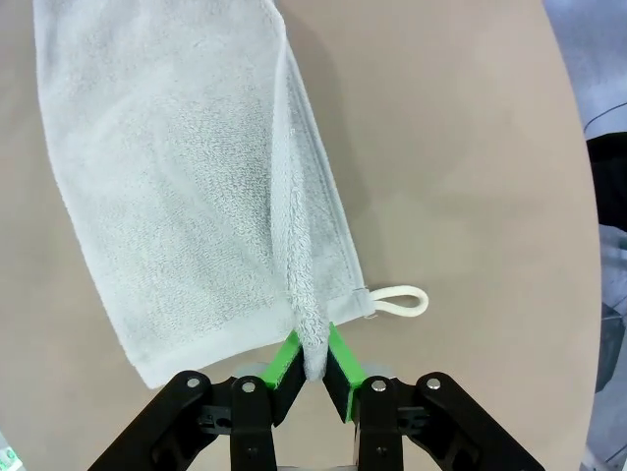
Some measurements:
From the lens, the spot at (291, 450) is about 0.230 metres away.
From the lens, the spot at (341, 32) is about 0.197 metres away.
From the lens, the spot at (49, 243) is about 0.204 metres away.
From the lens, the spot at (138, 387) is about 0.219 metres away.
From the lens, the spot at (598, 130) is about 1.101 metres away.
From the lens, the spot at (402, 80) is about 0.202 metres away.
